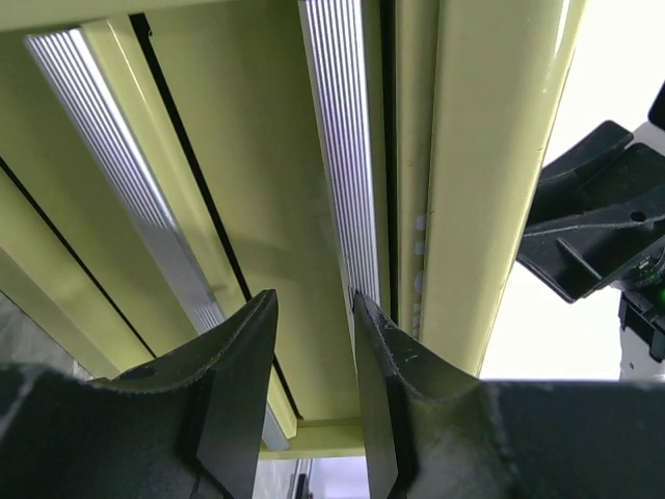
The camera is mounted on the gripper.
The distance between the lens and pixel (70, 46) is 90 mm.
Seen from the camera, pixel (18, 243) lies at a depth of 137 mm.
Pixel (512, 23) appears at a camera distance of 80 mm.
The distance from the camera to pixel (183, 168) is 123 mm.
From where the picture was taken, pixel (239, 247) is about 147 mm away.
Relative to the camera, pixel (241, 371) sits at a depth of 93 mm.
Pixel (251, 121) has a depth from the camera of 113 mm.
